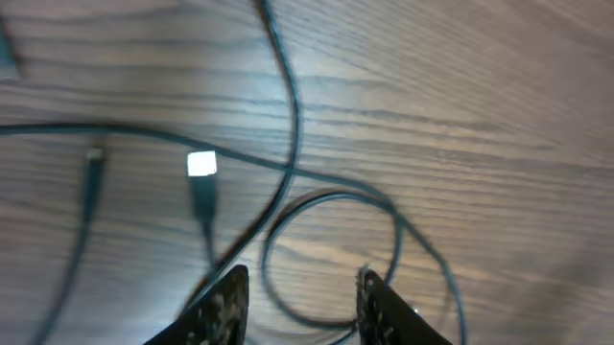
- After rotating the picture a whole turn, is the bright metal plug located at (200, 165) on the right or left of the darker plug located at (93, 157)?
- Right
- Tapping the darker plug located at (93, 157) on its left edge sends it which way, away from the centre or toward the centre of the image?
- Toward the centre
